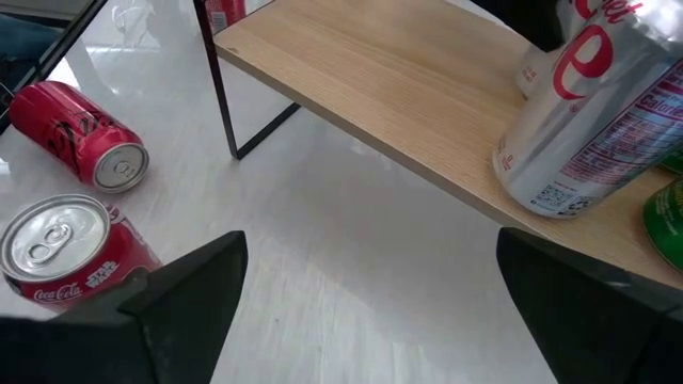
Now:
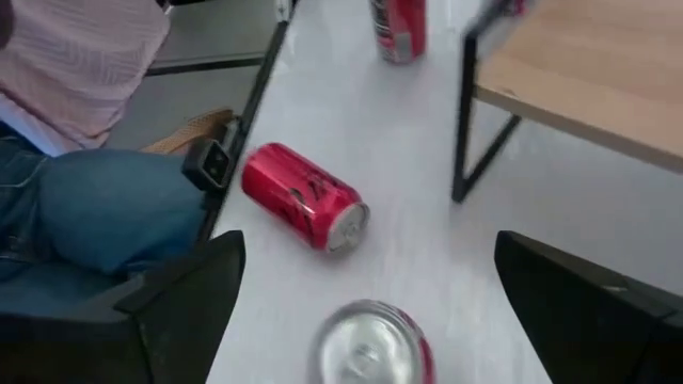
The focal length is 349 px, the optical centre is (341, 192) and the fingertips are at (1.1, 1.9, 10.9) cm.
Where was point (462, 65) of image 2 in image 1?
[198, 21]
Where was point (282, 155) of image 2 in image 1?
[57, 91]
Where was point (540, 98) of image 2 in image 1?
[258, 60]
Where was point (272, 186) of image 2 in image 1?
[41, 119]
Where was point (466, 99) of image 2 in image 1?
[211, 55]
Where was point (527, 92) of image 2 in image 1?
[249, 54]
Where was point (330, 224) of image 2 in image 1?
[97, 158]
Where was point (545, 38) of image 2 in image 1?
[283, 25]
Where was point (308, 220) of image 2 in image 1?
[75, 152]
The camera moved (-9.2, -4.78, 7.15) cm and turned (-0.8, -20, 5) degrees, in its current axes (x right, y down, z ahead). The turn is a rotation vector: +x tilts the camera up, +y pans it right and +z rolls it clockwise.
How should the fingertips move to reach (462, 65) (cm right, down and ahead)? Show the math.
Match in image 1: (198, 21)
Lens distortion: small
Without the rotation = (198, 21) rotated by (0.8, 20, -5) degrees = (313, 36)
Disparity in x = 313 − 462 = -149 px
Pixels from centre = 313 − 341 = -28 px
Depth = (focal length × move right − pixels from centre × move ahead) ÷ disparity = (349 × (-9.2) − (-28) × 7.15) ÷ (-149) = (-3210.8 − (-200.2)) ÷ (-149) = -3010.6 ÷ (-149) = 20.2 cm
Right of the camera = (x − centre x) × depth ÷ focal length = (462 − 341) × 20.2 ÷ 349 = 7.0 cm
Down from the camera = (y − centre y) × depth ÷ focal length = (65 − 192) × 20.2 ÷ 349 = -7.4 cm
Offset = (right, down, depth) − fingertips = (7.0, -7.4, 20.2) − (1.1, 1.9, 10.9) = (5.9, -9.3, 9.3) cm
Would the fingertips close on that exact spot? no
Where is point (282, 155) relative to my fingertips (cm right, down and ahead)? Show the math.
Match in image 1: (57, 91)
Lens distortion: small
Without the rotation = (57, 91) rotated by (0.8, 20, -5) degrees = (213, 121)
Disparity in x = 213 − 282 = -69 px
Pixels from centre = 213 − 341 = -128 px
Depth = (focal length × move right − pixels from centre × move ahead) ÷ disparity = (349 × (-9.2) − (-128) × 7.15) ÷ (-69) = (-3210.8 − (-915.2)) ÷ (-69) = -2295.6 ÷ (-69) = 33.3 cm
Right of the camera = (x − centre x) × depth ÷ focal length = (282 − 341) × 33.3 ÷ 349 = -5.6 cm
Down from the camera = (y − centre y) × depth ÷ focal length = (155 − 192) × 33.3 ÷ 349 = -3.5 cm
Offset = (right, down, depth) − fingertips = (-5.6, -3.5, 33.3) − (1.1, 1.9, 10.9) = (-6.7, -5.4, 22.4) cm
Would the fingertips close on that exact spot? no
